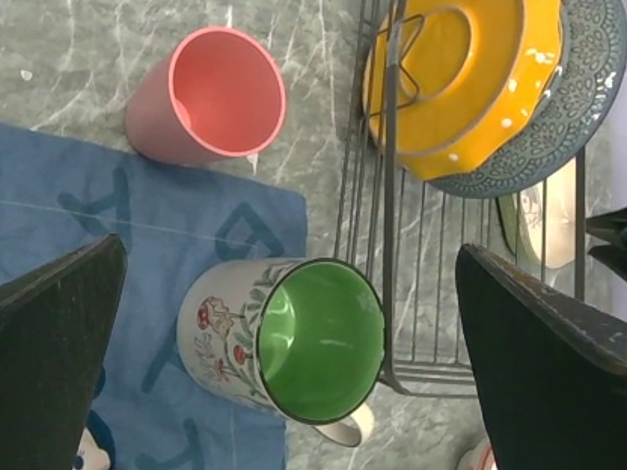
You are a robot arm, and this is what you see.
After a horizontal flip of this photo, the gripper would be on which side of the pink cup: right or left?
A) left
B) right
A
If you cut the photo in half but wanted to keep the pink cup, which half would you keep, right or left?
A) left
B) right
A
If your eyes travel down the frame, which of the green-lined floral mug or the pink cup is the final one they meet?
A) the pink cup
B) the green-lined floral mug
B
Splitting the photo down the middle, which half would be wrong to throw away if the part of the grey patterned plate @ (570, 119) is needed, left or right?
A) left
B) right
B
